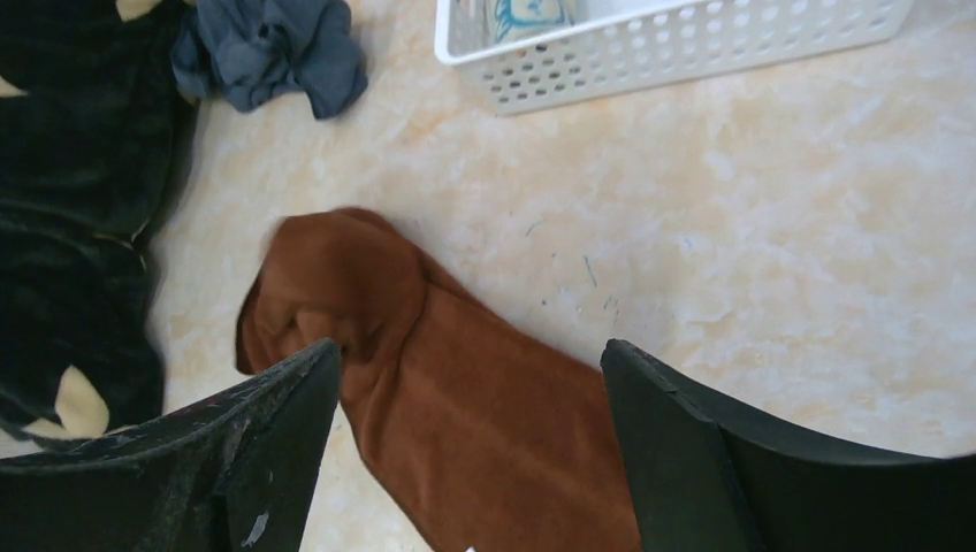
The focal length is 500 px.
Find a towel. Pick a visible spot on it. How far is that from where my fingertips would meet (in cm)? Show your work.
Where the fingertips would meet: at (475, 348), depth: about 14.9 cm
Towel: at (459, 415), depth: about 35.1 cm
Forward = object depth - fingertip depth = 35.1 - 14.9 = 20.2 cm
Right of the fingertips: about -1.6 cm
Down from the fingertips: about 7.6 cm
Straight-line distance = sqrt(forward^2 + right^2 + down^2) = sqrt(20.2^2 + (-1.6)^2 + 7.6^2) = 21.6 cm
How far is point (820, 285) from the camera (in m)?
0.289
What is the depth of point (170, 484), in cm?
6.7
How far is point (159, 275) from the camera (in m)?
0.531
